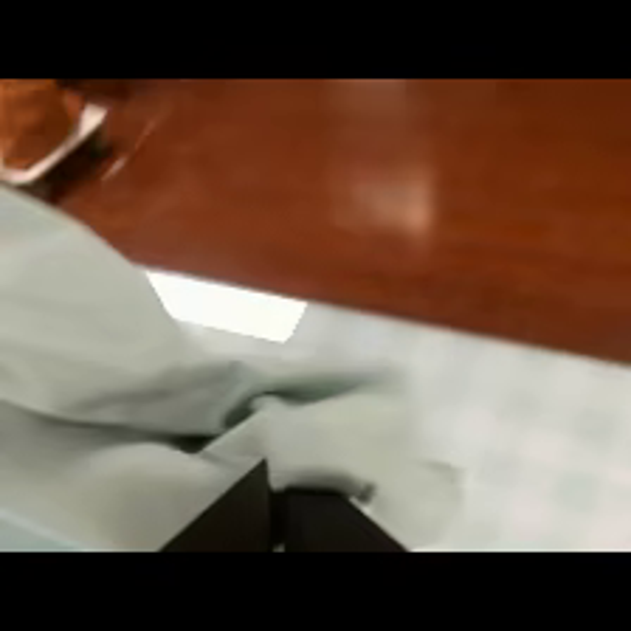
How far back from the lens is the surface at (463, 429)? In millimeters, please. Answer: approximately 696 mm
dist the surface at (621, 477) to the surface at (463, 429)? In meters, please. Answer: approximately 0.153 m
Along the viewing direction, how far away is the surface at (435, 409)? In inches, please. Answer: approximately 28.1 in
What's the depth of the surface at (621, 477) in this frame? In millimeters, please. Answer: approximately 631 mm
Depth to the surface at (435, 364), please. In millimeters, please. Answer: approximately 739 mm
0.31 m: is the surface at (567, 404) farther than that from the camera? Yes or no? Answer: yes
